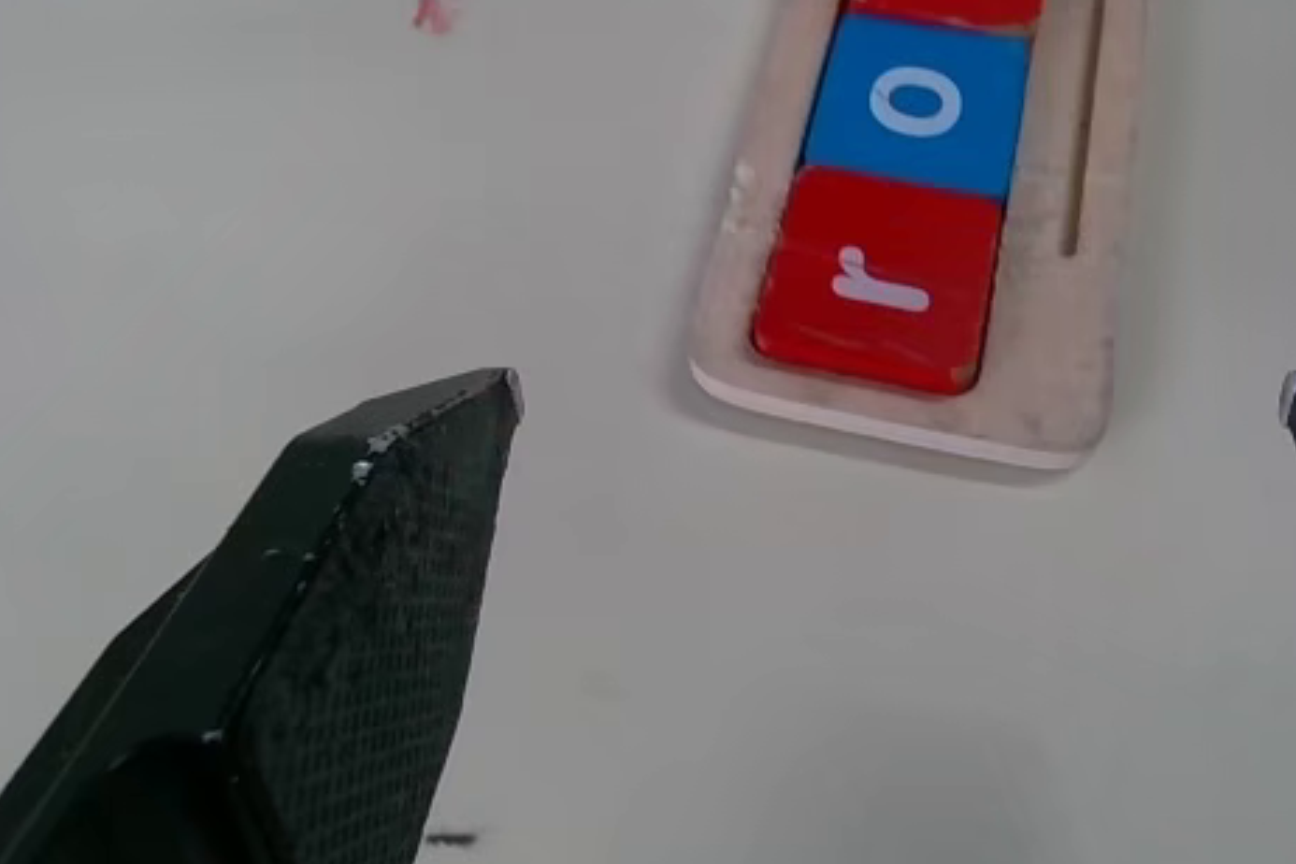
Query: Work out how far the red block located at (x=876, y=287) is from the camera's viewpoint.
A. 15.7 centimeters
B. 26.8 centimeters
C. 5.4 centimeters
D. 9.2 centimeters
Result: A
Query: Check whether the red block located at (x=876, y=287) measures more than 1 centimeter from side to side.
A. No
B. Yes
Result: B
